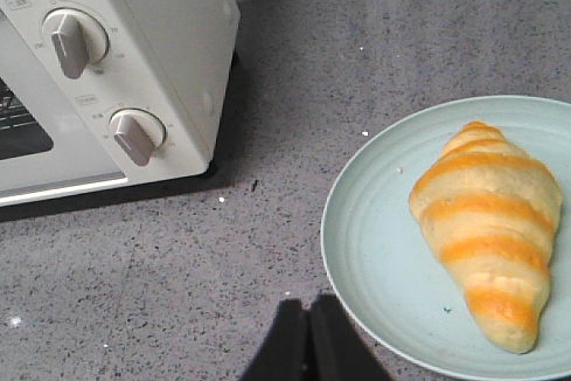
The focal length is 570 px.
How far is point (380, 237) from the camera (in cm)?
36.6
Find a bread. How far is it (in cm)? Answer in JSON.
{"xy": [486, 203], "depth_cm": 31.0}
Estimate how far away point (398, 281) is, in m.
0.342
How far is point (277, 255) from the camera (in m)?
0.385
